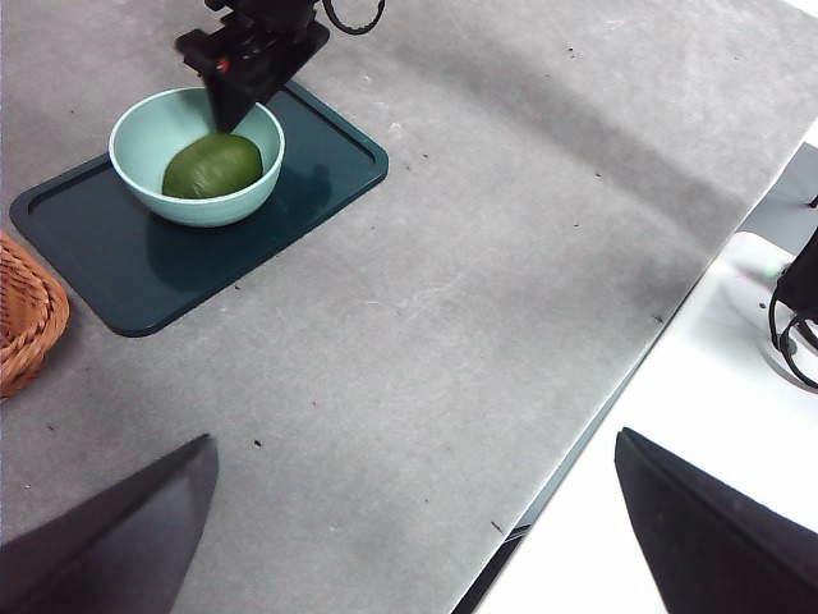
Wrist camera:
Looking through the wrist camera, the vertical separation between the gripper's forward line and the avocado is two centimetres up.
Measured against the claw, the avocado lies left.
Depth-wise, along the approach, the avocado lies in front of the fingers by thirty-three centimetres.
